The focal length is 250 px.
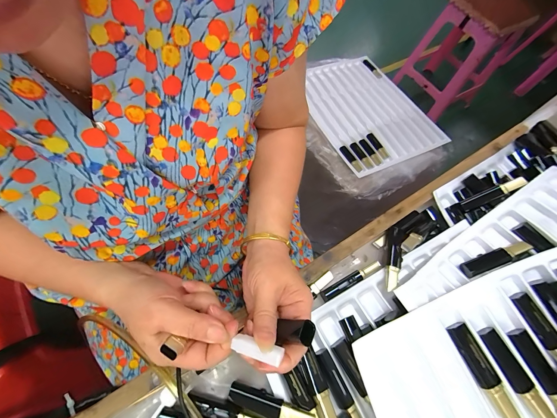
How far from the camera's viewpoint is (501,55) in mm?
1371

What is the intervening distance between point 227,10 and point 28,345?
0.61 metres

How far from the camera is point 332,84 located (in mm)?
776

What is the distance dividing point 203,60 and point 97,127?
0.09 metres

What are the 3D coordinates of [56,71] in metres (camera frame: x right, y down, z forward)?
(-0.150, -0.094, 0.172)

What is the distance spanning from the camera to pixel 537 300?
272 mm

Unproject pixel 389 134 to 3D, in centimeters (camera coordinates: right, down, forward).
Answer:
(31.5, -21.0, 72.0)

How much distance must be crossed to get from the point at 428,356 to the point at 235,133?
0.28 m

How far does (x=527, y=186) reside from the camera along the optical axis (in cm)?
34.5

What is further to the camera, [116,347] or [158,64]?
[116,347]

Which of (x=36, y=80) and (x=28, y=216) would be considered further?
(x=28, y=216)

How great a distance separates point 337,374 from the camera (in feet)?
0.85

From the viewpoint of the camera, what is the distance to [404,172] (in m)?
0.65

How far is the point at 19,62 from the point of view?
146 millimetres

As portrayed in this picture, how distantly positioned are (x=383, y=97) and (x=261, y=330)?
2.667 feet

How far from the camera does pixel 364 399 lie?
0.26 metres

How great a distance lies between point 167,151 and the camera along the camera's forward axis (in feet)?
0.65

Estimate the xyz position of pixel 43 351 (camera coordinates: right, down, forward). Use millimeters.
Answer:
(-425, 258, 459)

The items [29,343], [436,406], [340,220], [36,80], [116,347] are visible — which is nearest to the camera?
[36,80]

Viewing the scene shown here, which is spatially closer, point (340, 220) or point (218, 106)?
point (218, 106)

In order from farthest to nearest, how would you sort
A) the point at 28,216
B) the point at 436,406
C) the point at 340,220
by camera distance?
the point at 340,220, the point at 436,406, the point at 28,216

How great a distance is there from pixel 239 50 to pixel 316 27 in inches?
3.53

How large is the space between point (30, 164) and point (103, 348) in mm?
272
